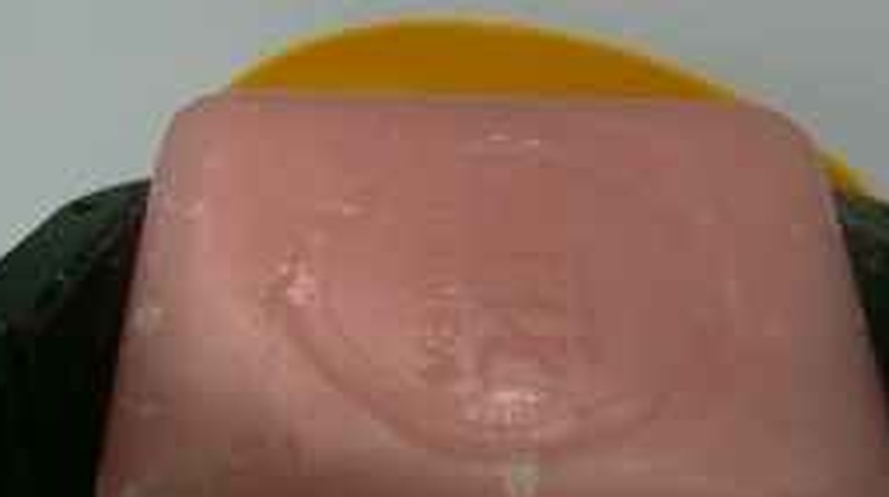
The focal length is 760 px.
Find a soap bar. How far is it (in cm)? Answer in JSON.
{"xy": [498, 365], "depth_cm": 7.0}
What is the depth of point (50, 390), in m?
0.068
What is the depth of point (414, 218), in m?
0.078
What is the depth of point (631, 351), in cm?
7.1
